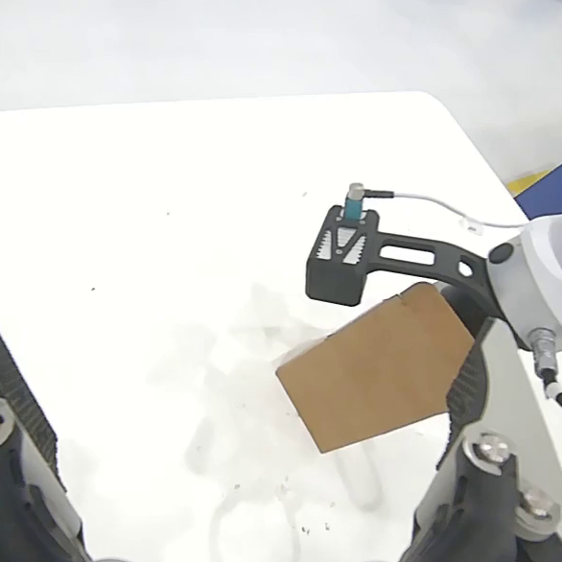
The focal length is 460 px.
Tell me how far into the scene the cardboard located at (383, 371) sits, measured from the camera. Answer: Depth: 315 mm.
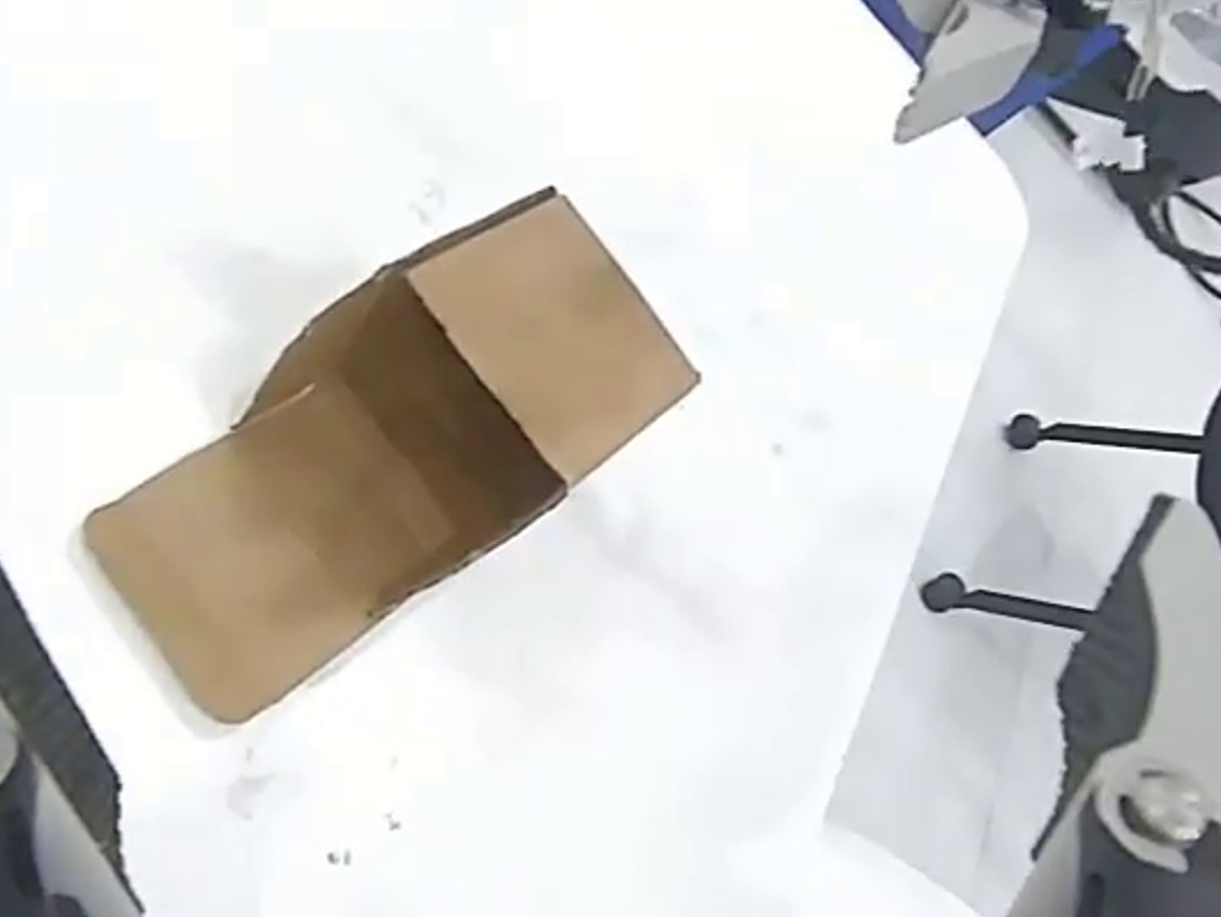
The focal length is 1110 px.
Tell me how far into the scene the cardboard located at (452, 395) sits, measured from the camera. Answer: Depth: 344 mm.
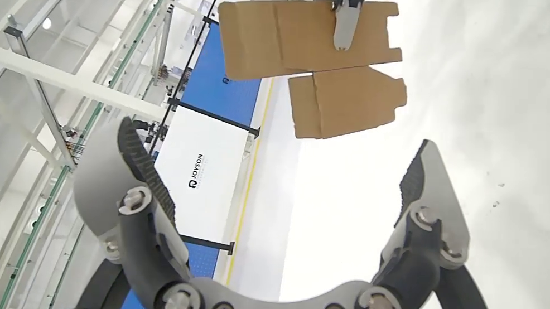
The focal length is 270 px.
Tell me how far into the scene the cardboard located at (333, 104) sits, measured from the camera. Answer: Depth: 309 mm.
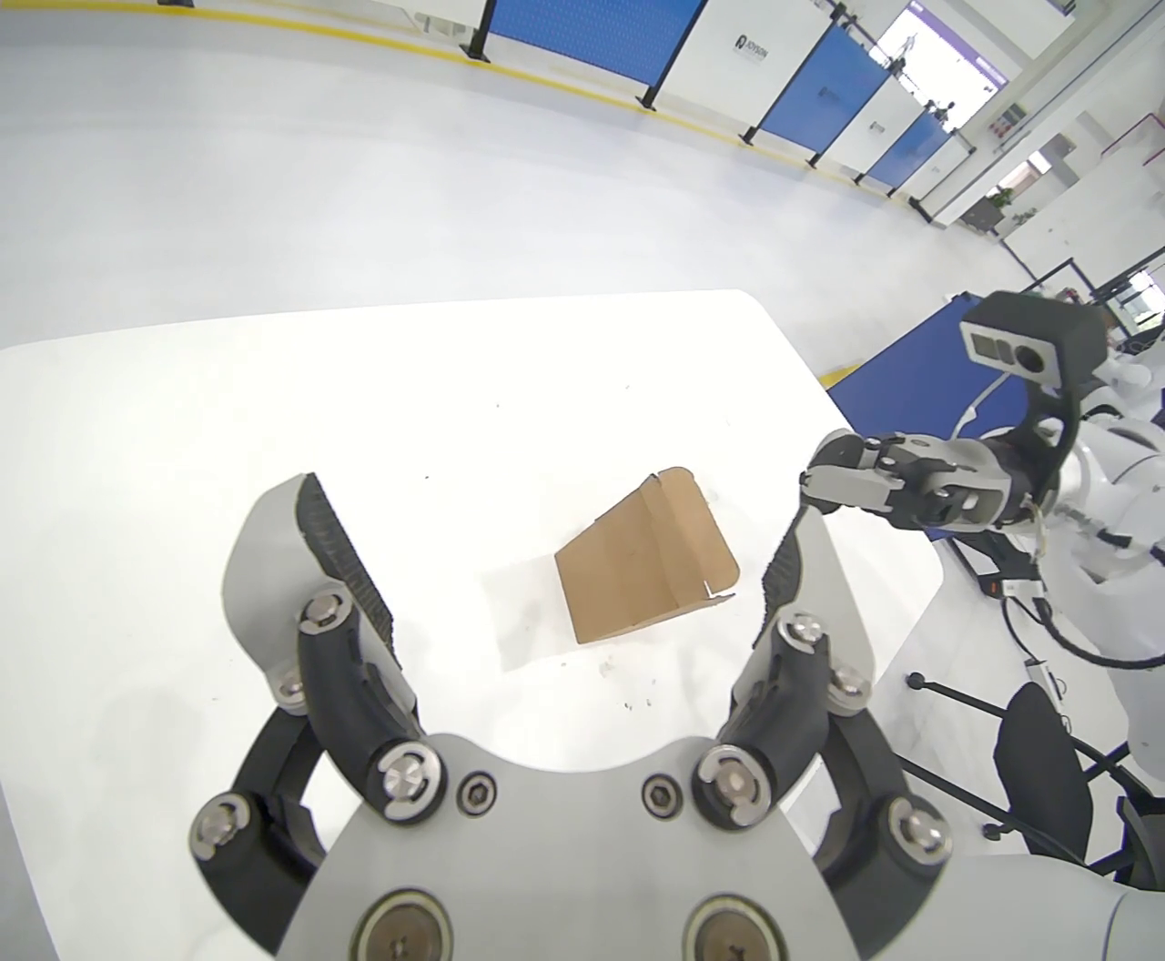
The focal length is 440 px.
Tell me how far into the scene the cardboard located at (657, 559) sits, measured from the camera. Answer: Depth: 272 mm.
